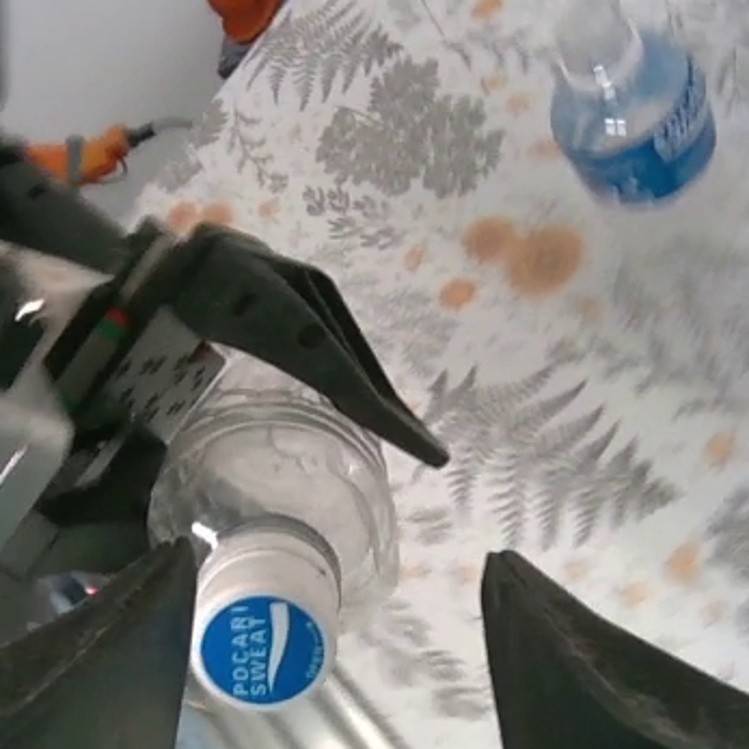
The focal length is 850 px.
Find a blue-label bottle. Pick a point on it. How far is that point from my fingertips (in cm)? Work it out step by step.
Where the fingertips would meet: at (337, 563), depth ≈ 14.9 cm
Blue-label bottle: at (633, 117), depth ≈ 34.9 cm
Forward = object depth - fingertip depth = 34.9 - 14.9 = 20.0 cm
Right of the fingertips ≈ 12.0 cm
Down from the fingertips ≈ -15.8 cm
Straight-line distance = √(forward² + right² + down²) = √(20.0² + 12.0² + (-15.8)²) = 28.2 cm
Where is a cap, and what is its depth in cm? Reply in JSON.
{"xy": [264, 635], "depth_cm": 16.6}
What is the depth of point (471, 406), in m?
0.49
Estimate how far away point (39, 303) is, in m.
0.16
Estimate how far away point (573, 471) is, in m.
0.44
